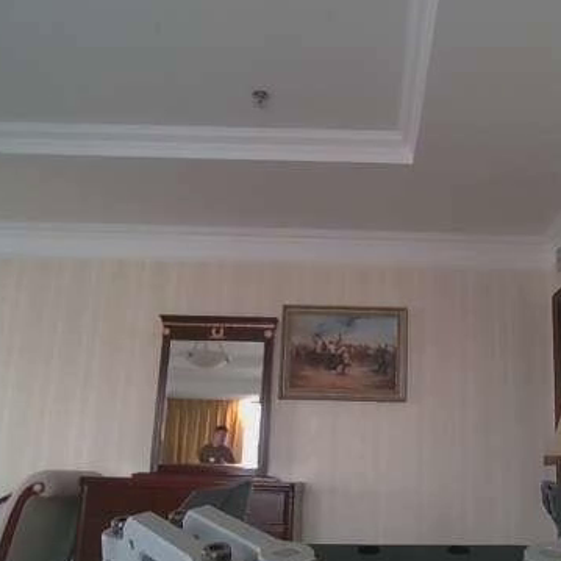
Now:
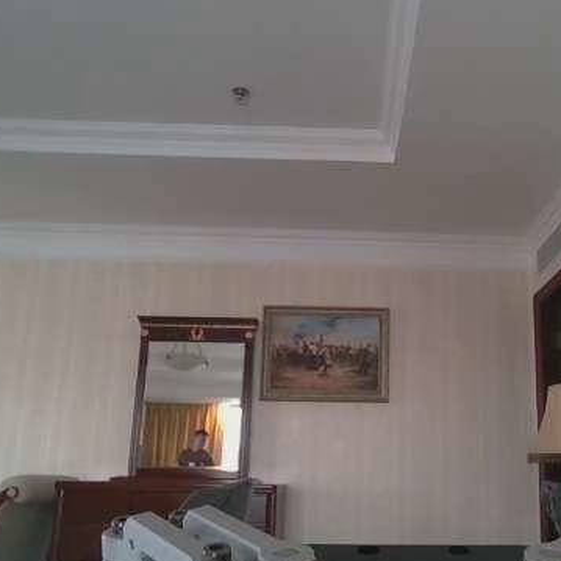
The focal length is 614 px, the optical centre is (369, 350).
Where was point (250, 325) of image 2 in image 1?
[270, 324]
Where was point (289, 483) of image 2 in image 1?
[308, 481]
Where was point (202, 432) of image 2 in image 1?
[222, 428]
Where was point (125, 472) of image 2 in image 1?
[147, 468]
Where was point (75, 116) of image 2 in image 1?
[99, 120]
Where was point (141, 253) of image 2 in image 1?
[163, 253]
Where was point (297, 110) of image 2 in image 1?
[316, 112]
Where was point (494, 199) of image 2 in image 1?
[513, 199]
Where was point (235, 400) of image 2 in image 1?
[254, 398]
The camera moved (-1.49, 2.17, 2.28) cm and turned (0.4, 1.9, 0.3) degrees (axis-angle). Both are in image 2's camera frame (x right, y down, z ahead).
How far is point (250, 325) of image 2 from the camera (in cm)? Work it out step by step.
Match in image 1: (270, 324)
Lens distortion: small
Corrected for the turn = (270, 324) rotated by (-0.4, -1.9, -0.3) degrees = (249, 329)
Shift in y = 329 - 325 = 4 px, too small to triangulate
Estimated depth ≈ 380.1 cm
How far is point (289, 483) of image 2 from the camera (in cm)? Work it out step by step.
Match in image 1: (308, 481)
Lens distortion: small
Corrected for the turn = (308, 481) rotated by (-0.4, -1.9, -0.3) degrees = (288, 486)
Shift in y = 486 - 483 = 3 px, too small to triangulate
Estimated depth ≈ 369.4 cm
